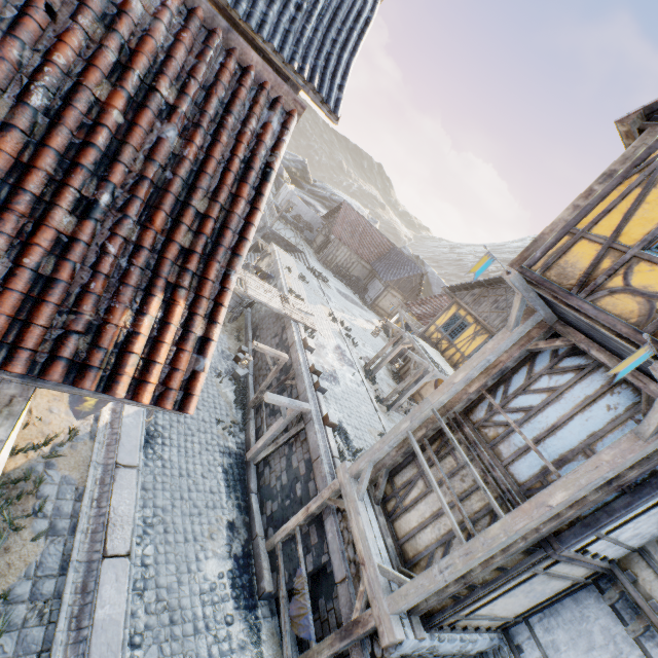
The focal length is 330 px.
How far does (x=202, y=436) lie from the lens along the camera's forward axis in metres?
11.7

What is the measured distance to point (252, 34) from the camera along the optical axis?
19.0ft

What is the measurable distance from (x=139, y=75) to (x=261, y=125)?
1.28m

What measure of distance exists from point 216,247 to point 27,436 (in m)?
4.77

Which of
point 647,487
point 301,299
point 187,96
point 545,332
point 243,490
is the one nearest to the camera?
point 187,96

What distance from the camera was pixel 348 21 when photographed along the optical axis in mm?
7289

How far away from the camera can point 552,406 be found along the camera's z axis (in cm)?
639

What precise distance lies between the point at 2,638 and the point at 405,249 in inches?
2135

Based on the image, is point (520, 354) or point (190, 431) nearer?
point (520, 354)

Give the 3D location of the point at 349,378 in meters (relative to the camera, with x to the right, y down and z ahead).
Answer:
(0.95, 2.37, 15.66)

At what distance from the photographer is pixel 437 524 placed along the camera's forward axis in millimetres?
7020

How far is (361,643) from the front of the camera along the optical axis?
20.8 feet

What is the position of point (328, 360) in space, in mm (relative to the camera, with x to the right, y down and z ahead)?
(-24, 1494, 15680)

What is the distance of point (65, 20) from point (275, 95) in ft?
6.50

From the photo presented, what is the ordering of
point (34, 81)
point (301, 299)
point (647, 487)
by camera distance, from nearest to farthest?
1. point (34, 81)
2. point (647, 487)
3. point (301, 299)

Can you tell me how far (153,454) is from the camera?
998 cm

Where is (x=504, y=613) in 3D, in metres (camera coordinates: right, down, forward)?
(3.68, 5.97, 6.91)

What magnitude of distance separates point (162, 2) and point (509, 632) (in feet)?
41.0

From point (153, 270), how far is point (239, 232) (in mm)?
1012

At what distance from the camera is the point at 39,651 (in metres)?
3.75

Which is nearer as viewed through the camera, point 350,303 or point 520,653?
point 520,653

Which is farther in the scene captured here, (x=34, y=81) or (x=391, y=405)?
(x=391, y=405)

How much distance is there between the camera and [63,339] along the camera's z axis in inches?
103
